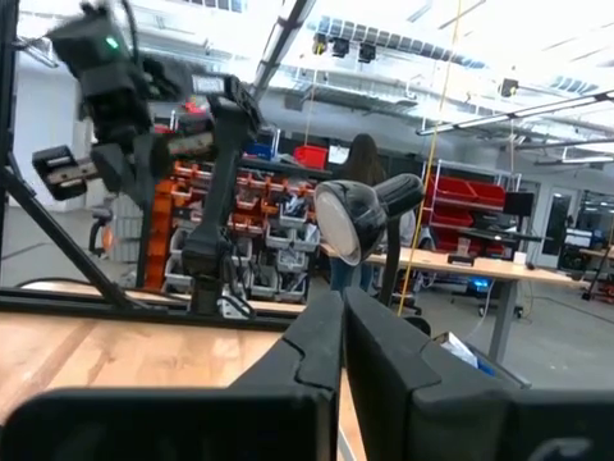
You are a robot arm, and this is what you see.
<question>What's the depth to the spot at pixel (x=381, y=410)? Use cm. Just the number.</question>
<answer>7.0</answer>
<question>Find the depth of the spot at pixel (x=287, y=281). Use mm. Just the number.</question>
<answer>2360</answer>
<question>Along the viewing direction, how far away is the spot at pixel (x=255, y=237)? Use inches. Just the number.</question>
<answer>90.4</answer>
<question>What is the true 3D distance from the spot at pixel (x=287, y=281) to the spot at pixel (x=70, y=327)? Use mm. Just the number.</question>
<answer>1750</answer>
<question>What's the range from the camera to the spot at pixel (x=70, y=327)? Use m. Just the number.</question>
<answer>0.634</answer>
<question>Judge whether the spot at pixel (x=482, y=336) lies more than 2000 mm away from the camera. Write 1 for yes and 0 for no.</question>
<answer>1</answer>
